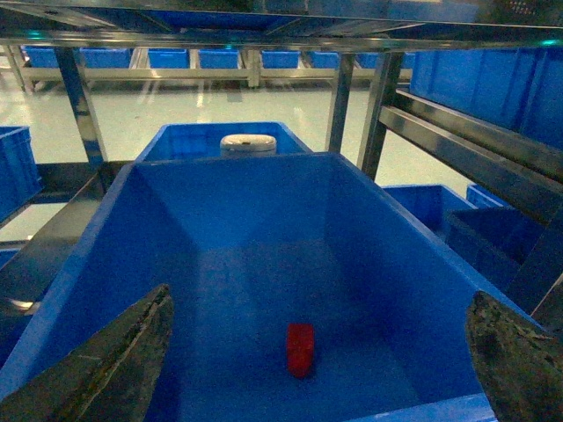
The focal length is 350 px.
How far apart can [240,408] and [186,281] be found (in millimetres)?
238

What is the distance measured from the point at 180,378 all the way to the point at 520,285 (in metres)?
0.40

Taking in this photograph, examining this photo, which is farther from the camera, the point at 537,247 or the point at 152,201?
the point at 152,201

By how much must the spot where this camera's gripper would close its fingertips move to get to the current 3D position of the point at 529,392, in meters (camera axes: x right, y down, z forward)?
(0.045, 0.016, -0.024)

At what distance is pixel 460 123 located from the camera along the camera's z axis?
0.69 m

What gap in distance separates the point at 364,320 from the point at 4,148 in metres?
0.88

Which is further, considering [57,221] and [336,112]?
[336,112]

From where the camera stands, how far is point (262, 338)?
0.46m

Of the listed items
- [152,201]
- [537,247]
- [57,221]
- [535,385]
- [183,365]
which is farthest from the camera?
[57,221]

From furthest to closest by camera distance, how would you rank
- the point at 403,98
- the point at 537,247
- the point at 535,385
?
1. the point at 403,98
2. the point at 537,247
3. the point at 535,385

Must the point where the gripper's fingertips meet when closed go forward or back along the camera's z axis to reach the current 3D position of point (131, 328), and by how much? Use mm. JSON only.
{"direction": "back", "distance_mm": 23}

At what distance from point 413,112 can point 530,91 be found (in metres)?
0.27

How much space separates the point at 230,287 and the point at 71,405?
19.64 inches

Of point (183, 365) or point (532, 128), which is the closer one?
point (183, 365)

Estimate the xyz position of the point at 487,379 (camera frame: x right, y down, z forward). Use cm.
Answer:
(5.2, 4.2, 9.0)

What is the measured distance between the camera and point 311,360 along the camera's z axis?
1.321ft

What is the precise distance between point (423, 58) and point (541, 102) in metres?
0.45

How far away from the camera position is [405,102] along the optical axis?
910 millimetres

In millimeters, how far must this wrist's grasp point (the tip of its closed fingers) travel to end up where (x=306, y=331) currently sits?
337

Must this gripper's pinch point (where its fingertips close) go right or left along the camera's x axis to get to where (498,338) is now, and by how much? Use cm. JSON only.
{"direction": "right", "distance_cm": 4.3}

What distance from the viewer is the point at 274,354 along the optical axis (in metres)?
0.44

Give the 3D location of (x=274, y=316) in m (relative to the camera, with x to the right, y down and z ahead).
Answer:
(-0.019, 0.139, 0.498)

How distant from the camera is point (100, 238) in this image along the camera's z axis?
35.7cm

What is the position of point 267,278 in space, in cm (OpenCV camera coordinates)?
(-3.2, 9.8, 57.5)

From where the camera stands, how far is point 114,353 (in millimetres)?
72

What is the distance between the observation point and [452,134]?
0.69 m

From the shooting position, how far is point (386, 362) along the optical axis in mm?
426
